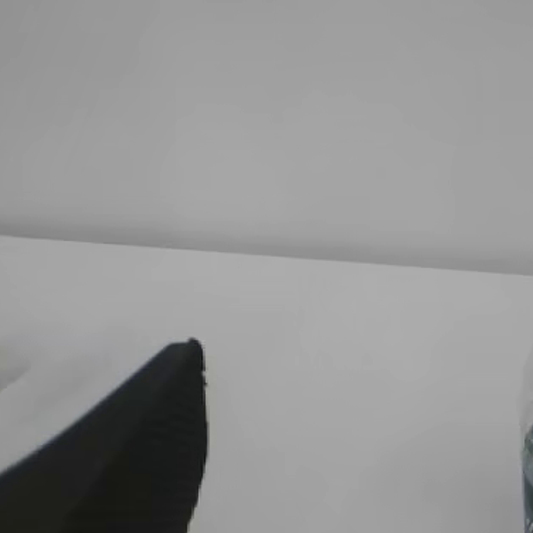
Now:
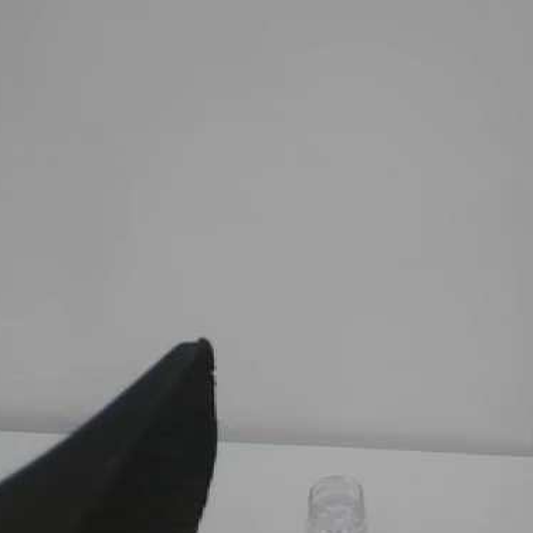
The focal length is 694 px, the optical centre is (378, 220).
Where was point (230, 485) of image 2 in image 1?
[441, 312]
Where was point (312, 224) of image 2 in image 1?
out of view
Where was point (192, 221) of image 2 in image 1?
[388, 1]
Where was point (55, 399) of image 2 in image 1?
[258, 225]
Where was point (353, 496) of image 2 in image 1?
out of view
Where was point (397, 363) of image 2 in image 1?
out of view
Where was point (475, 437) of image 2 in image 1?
out of view
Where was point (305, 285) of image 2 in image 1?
[527, 76]
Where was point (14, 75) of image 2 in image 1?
out of view
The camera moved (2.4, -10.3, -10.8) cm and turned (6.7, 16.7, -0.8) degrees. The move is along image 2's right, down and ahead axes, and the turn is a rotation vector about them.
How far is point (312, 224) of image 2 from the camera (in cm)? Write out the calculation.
Match in image 1: out of view, so can't triangulate
Estimated depth ≈ 61.1 cm
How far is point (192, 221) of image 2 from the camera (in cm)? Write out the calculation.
Match in image 1: (388, 1)
Lens distortion: small
With the camera's turn undone = (388, 1) rotated by (-6.7, -16.7, 0.8) degrees = (186, 80)
Disparity in y = 80 − 221 = -141 px
Pixels from centre = 80 − 220 = -140 px
Depth = (focal length × move down − pixels from centre × move ahead) ÷ disparity = (694 × (-10.3) − (-140) × (-10.8)) ÷ (-141) = (-7148.2 − 1512) ÷ (-141) = -8660.2 ÷ (-141) = 61.4 cm
